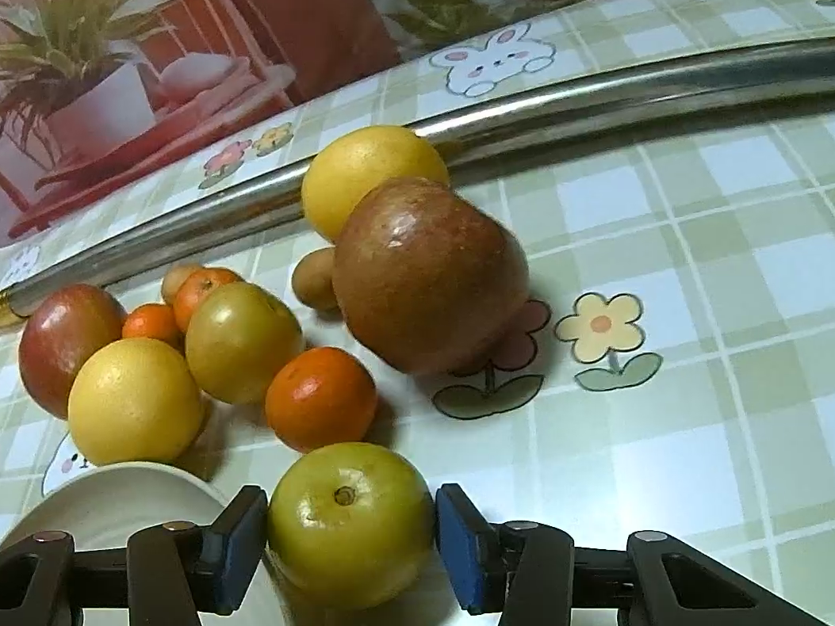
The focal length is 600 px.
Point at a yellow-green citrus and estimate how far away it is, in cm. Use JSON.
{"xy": [350, 524], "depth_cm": 12.7}
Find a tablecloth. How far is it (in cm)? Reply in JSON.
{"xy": [776, 360], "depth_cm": 14.6}
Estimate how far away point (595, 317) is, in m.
0.19
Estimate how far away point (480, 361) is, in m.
0.20
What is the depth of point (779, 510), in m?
0.12
